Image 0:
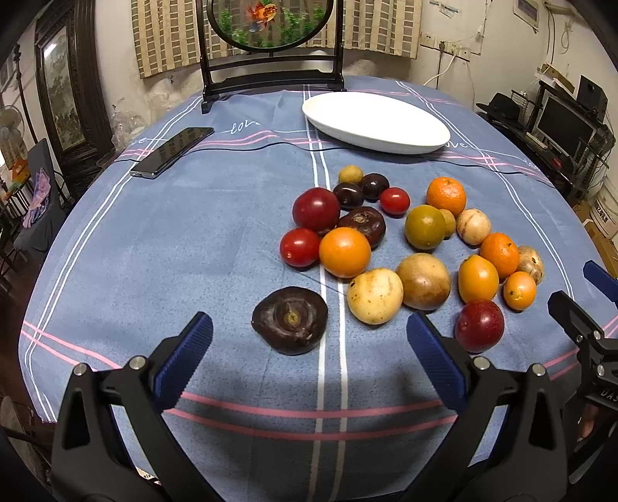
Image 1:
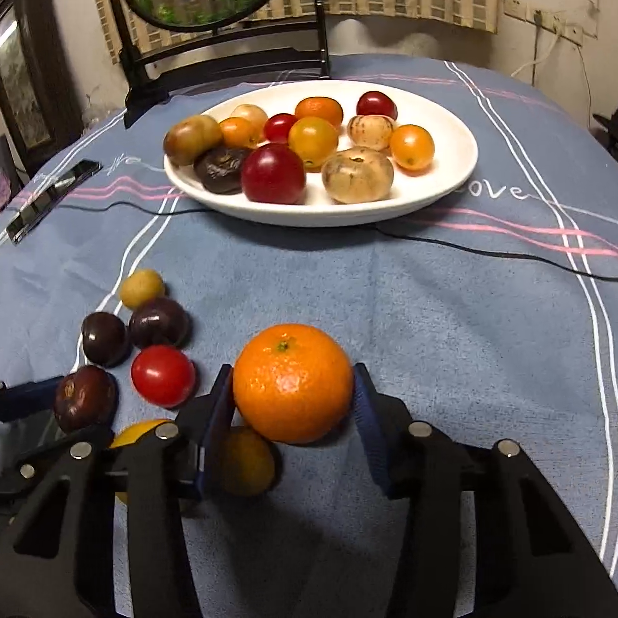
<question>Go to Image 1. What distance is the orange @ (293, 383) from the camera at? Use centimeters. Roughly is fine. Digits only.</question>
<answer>10</answer>
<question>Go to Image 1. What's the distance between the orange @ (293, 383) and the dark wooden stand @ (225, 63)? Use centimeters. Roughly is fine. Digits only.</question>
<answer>52</answer>
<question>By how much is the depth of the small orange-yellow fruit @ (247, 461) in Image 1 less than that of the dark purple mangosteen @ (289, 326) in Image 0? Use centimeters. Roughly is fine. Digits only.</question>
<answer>4</answer>
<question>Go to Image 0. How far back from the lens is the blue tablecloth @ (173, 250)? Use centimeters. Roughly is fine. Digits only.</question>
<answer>20</answer>
